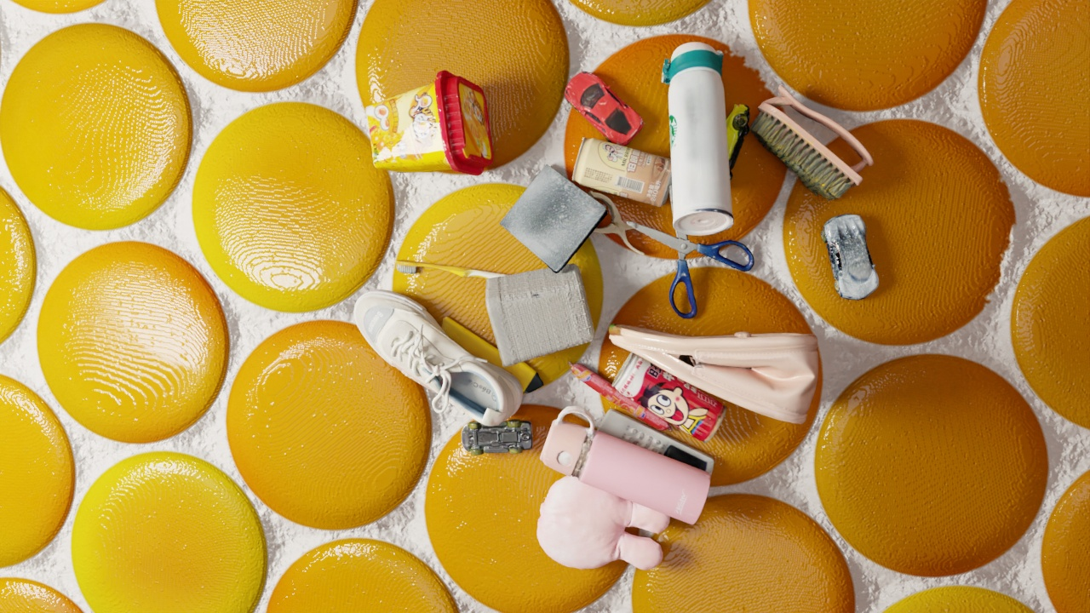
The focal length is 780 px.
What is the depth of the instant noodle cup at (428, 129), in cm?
94.1
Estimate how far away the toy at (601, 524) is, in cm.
96.8
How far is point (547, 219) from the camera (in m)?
0.935
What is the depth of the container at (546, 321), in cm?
93.8
